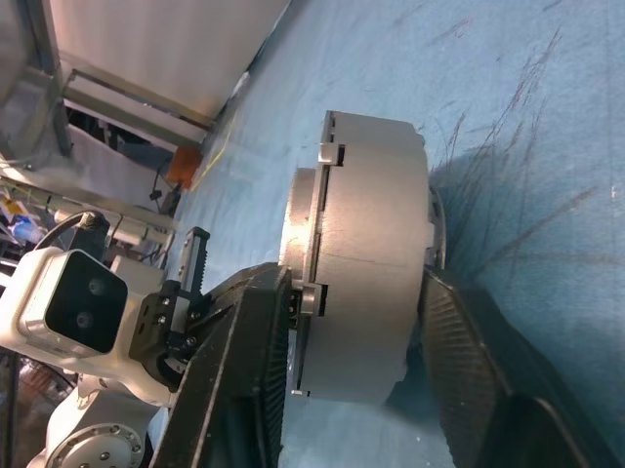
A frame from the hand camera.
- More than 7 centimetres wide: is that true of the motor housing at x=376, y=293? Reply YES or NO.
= NO.
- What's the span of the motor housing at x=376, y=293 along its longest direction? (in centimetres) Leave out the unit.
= 8.4
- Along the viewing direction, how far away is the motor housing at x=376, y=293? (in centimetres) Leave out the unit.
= 9.2
